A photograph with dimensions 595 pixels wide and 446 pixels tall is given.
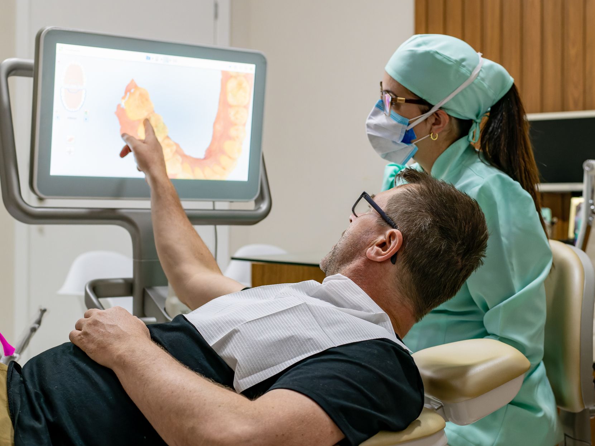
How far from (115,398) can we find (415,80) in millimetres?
1000

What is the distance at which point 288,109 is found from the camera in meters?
4.38

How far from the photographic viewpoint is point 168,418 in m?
0.73

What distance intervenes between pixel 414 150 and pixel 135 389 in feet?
3.20

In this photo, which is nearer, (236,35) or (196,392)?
(196,392)

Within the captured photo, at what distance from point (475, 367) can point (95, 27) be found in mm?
3332

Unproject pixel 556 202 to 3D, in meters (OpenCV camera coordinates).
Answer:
(1.58, -0.13, 3.47)

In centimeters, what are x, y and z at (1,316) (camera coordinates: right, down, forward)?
(-159, 51, 313)

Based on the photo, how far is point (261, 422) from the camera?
681mm

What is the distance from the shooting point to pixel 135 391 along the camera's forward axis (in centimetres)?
78

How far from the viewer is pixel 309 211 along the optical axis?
427 centimetres

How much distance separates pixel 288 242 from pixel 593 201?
8.10ft

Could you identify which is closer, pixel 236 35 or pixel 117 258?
pixel 117 258

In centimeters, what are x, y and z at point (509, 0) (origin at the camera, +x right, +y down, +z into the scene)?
(135, -142, 362)

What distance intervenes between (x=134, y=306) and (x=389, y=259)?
80 cm

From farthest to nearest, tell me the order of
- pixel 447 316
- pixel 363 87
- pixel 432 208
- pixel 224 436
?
pixel 363 87 > pixel 447 316 > pixel 432 208 > pixel 224 436

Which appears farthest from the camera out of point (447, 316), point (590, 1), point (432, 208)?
point (590, 1)

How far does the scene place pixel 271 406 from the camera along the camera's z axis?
70cm

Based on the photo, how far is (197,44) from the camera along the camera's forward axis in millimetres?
1483

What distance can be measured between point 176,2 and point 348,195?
5.79ft

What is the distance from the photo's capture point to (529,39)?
3571 mm

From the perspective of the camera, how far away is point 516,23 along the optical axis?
3606 mm

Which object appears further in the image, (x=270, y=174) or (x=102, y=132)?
(x=270, y=174)
